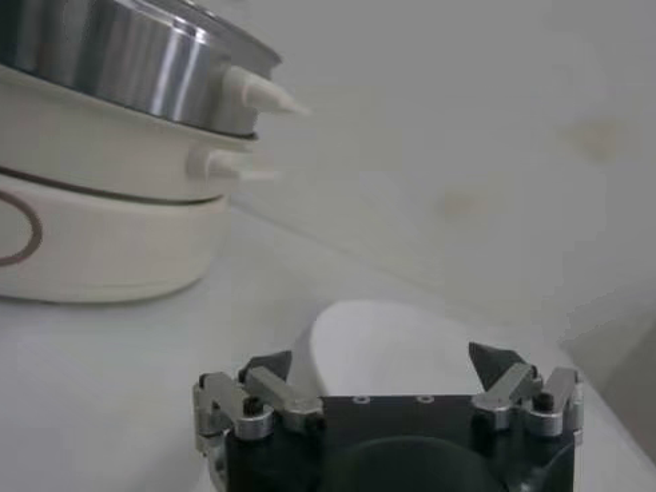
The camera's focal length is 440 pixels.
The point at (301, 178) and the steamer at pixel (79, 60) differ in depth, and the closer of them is the steamer at pixel (79, 60).
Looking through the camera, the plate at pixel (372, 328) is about 44.7cm away.
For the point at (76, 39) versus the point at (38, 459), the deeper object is the point at (76, 39).
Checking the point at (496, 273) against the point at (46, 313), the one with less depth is the point at (46, 313).
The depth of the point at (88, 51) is 26.3cm.
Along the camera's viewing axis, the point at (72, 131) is 27.6cm out.
